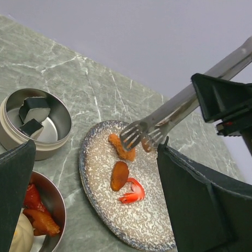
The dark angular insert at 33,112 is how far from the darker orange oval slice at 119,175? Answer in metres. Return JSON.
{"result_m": 0.191}
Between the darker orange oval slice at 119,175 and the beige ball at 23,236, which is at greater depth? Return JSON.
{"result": "darker orange oval slice"}
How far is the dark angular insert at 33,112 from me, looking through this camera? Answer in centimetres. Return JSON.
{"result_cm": 34.8}
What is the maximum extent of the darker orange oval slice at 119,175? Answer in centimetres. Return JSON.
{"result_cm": 6.1}
